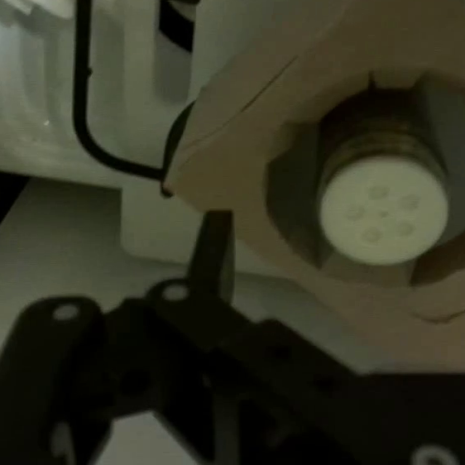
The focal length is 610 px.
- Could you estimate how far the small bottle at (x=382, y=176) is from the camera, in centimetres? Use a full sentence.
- Measured from the camera, the small bottle at (x=382, y=176) is 17.6 centimetres away.
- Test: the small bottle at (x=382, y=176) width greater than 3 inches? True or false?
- false
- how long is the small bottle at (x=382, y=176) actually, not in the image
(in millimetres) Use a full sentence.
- The estimate for the length of the small bottle at (x=382, y=176) is 55 millimetres.
